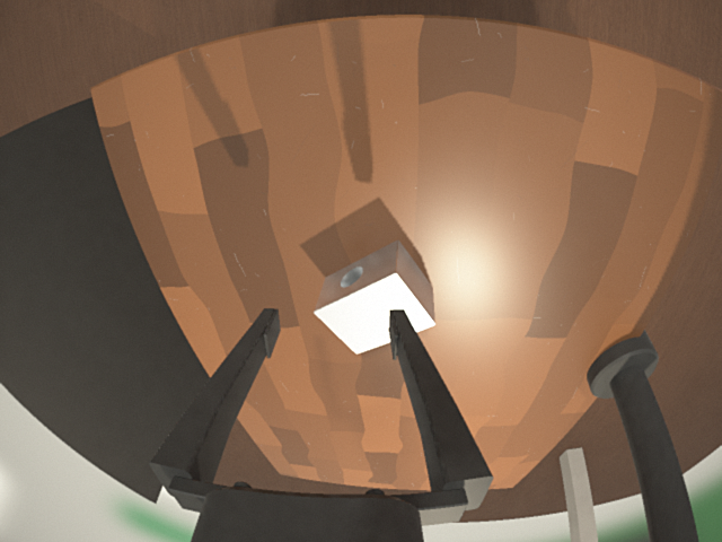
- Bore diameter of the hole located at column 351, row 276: 0.8 inches
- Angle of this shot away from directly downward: 38 degrees
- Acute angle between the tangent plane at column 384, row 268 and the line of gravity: 0 degrees
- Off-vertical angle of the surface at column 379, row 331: 90 degrees
